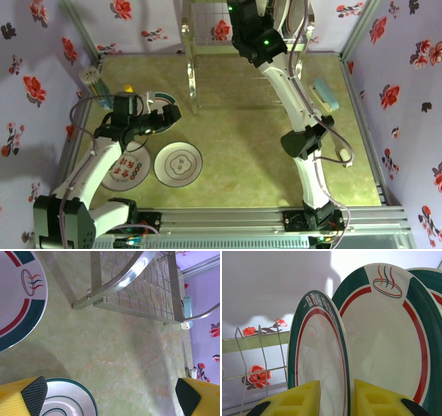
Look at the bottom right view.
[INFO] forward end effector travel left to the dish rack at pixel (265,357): 9.9 inches
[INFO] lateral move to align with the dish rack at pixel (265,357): 7.8 inches left
